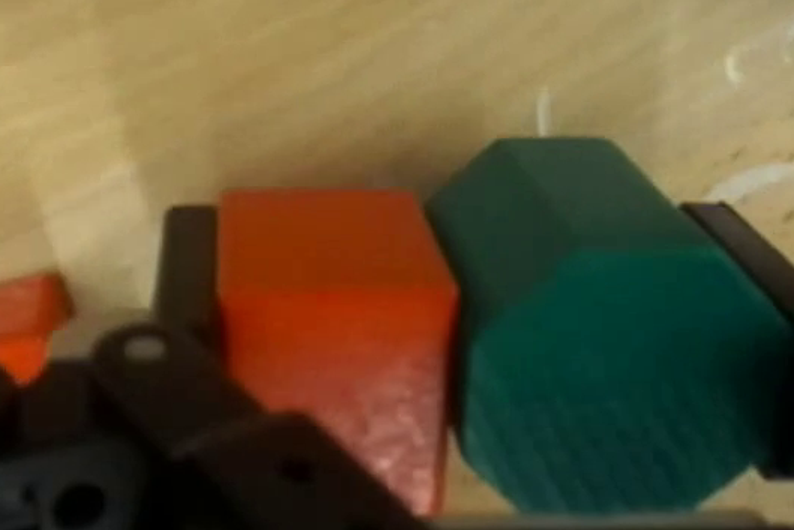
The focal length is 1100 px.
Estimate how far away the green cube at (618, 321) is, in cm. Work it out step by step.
Actual span: about 3.7 cm
Edges: (458, 343), (767, 301)
Span in the image = sqrt((767 - 458)^2 + (343 - 301)^2) = 312 px
Distance = focal length * actual span / span in the image = 1100 * 3.7 / 312 = 13.0 cm
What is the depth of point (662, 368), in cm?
12.9
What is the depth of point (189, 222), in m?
0.15
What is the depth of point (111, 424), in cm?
11.3
